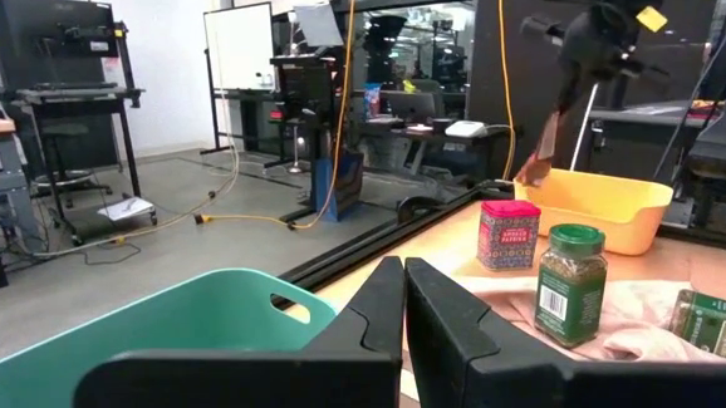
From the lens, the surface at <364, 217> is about 129.7 in away.
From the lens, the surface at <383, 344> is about 2.4 in away.
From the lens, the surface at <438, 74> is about 155.2 in away.
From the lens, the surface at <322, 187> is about 129.9 in away.
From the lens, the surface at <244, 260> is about 100.0 in away.
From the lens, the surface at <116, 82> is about 108.9 in away.
